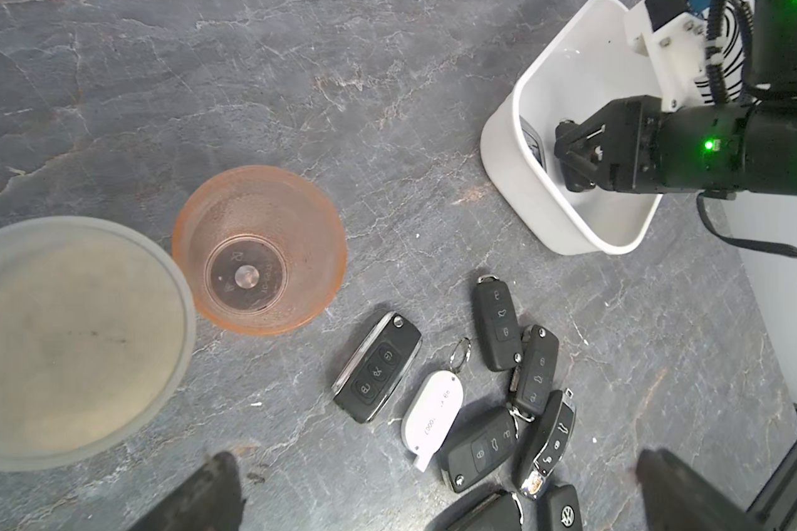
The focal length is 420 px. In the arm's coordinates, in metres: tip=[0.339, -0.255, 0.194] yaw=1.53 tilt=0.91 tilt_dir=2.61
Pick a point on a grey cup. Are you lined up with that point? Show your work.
Grey cup: at (37, 340)
Going straight down, the gripper lands at: (274, 409)
Gap right in the image ≈ -0.087 m
Gap up in the image ≈ 0.028 m
Image right, in the arm's axes = (cos(yaw), sin(yaw)) = (cos(1.53), sin(1.53)) = (0.041, 0.999)
Image up, in the arm's axes = (-sin(yaw), cos(yaw)) = (-0.999, 0.041)
Move = gap right × image right + gap up × image up = -0.087 × (0.041, 0.999) + 0.028 × (-0.999, 0.041) = (-0.032, -0.086) m
Target = tip + move = (0.339, -0.255) + (-0.032, -0.086) = (0.307, -0.341) m
Distance to move = √((-0.032)² + (-0.086)²) = 0.092 m
Lined up (within 0.02 m)? 0.092 ≥ 0.02, so no
